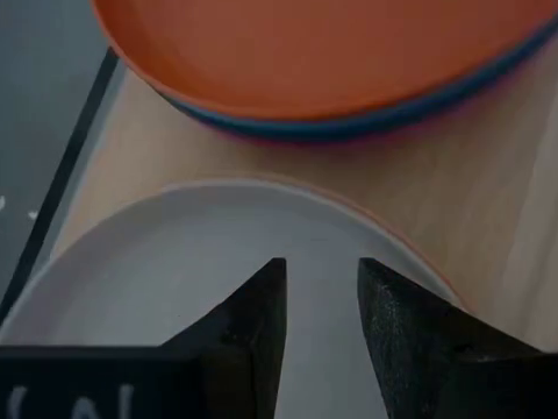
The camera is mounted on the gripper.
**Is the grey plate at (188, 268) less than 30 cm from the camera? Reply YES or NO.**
YES

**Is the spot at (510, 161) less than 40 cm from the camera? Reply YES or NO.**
YES

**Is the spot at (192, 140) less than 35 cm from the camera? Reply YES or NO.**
YES

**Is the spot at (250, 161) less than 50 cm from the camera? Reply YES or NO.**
YES

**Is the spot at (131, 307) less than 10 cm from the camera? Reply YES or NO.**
NO

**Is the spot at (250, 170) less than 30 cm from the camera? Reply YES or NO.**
YES

